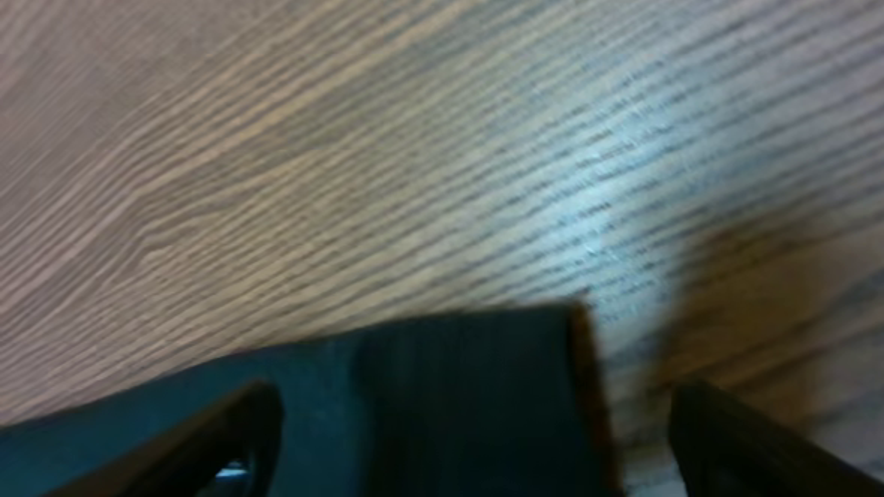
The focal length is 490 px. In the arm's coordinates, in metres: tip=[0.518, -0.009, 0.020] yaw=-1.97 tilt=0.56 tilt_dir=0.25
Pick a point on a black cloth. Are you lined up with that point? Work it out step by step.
Black cloth: pixel (430, 398)
Where the gripper would land: (512, 369)
Offset right in the picture: about -0.023 m
Offset up in the picture: about -0.011 m
Picture right, in the arm's axes = (cos(yaw), sin(yaw)) = (cos(-1.97), sin(-1.97)) = (-0.389, -0.921)
Picture up, in the arm's axes = (-sin(yaw), cos(yaw)) = (0.921, -0.389)
Move = offset right * picture right + offset up * picture up = -0.023 * (-0.389, -0.921) + (-0.011) * (0.921, -0.389) = (-0.001, 0.025) m
New position = tip + move = (0.518, -0.009) + (-0.001, 0.025) = (0.517, 0.016) m
Distance to move = sqrt((-0.001)^2 + 0.025^2) = 0.025 m
Lined up (within 0.02 m)? 0.025 >= 0.02, so no
